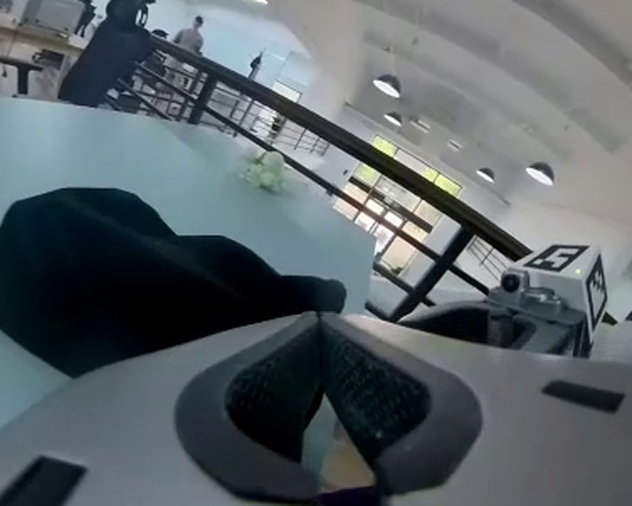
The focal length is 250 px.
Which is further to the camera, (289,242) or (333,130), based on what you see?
(333,130)

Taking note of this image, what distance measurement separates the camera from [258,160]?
629mm

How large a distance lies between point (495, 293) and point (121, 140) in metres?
0.687

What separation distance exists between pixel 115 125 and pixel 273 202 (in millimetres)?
438

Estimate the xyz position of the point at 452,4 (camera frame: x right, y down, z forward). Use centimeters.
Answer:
(196.9, -330.8, 216.6)

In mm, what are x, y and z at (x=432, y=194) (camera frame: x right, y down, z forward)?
(434, -204, 869)

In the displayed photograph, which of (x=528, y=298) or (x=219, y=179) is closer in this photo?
(x=528, y=298)

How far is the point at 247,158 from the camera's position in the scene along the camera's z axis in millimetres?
625

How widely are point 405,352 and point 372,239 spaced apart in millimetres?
734

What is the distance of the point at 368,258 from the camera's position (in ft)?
2.143

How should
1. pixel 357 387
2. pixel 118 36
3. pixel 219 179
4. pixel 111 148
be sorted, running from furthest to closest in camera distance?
pixel 118 36
pixel 219 179
pixel 111 148
pixel 357 387

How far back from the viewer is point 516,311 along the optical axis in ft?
0.692

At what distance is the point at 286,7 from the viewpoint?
2370 millimetres

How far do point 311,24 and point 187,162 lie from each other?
4.197m

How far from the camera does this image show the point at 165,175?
0.429 metres

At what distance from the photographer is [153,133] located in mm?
548

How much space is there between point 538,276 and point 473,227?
29.89 inches

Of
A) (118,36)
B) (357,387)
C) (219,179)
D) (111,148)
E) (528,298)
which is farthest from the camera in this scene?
(118,36)

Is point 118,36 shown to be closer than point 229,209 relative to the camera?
No

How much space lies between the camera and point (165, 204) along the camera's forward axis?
366 mm

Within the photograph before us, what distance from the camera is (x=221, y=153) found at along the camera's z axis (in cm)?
71.4

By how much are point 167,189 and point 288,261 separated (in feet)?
0.826

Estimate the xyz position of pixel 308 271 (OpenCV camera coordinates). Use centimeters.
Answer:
(-1.3, 3.3, 45.0)
